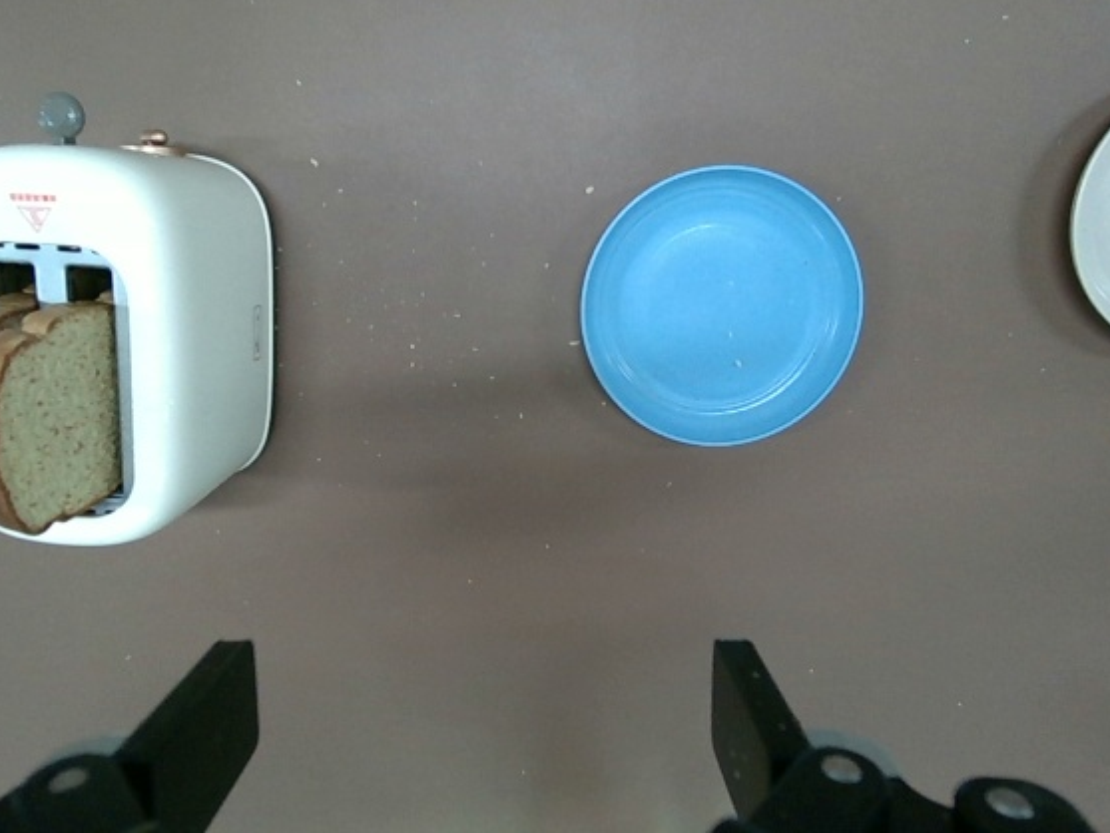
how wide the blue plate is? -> 197 mm
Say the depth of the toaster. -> 407 mm
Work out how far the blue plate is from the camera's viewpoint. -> 556 mm
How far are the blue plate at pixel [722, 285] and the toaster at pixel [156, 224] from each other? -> 367 mm
